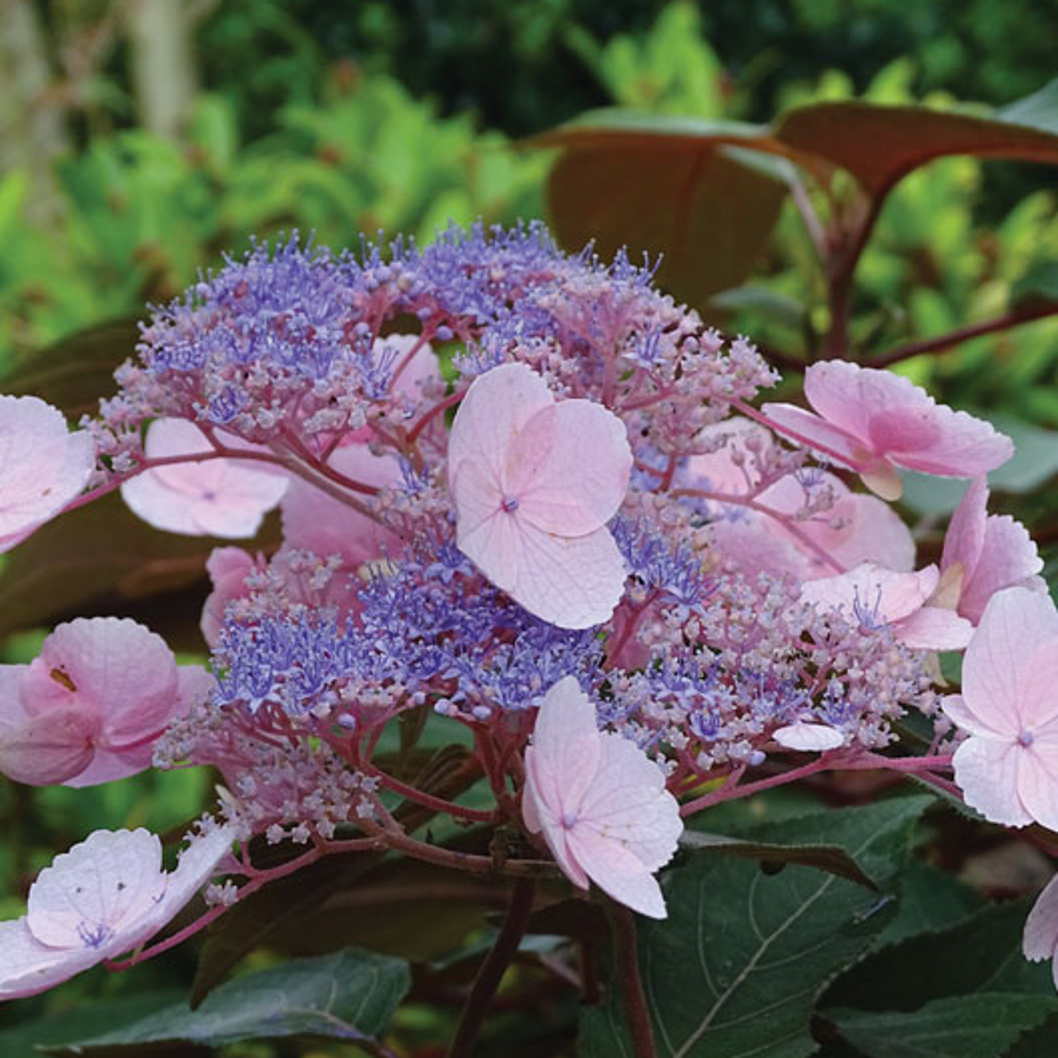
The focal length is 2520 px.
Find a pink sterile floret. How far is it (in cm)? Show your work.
Position in the image: (540, 495)
Edges: (501, 367), (580, 628)
Span in pixels = sqrt((580 - 501)^2 + (628 - 367)^2) = 273 px
True span ≈ 3.7 cm
Distance = focal length * true span / span in pixels = 2520 * 3.7 / 273 = 34.2 cm
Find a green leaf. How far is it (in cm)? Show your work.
Position in the image: (277, 1004)
Edges: (53, 1048), (409, 980)
Span in pixels = sqrt((409 - 53)^2 + (1048 - 980)^2) = 362 px
True span ≈ 6.5 cm
Distance = focal length * true span / span in pixels = 2520 * 6.5 / 362 = 45.2 cm
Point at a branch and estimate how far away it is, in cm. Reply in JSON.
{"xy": [998, 327], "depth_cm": 58.6}
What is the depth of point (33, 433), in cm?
37.0
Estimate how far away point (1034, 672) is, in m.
0.34
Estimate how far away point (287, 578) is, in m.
0.38
